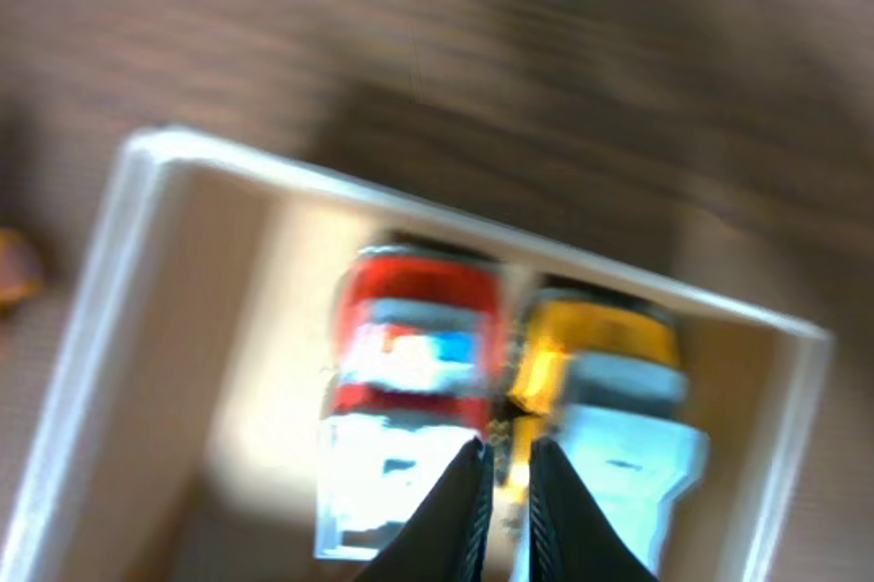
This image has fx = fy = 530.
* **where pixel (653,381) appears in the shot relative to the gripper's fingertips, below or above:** above
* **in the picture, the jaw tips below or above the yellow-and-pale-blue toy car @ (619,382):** below
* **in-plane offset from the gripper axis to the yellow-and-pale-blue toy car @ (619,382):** 1.4 inches to the right, 1.0 inches down
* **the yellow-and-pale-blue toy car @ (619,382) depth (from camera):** 6.5 inches
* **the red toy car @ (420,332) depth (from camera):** 6.3 inches
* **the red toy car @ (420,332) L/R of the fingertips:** left
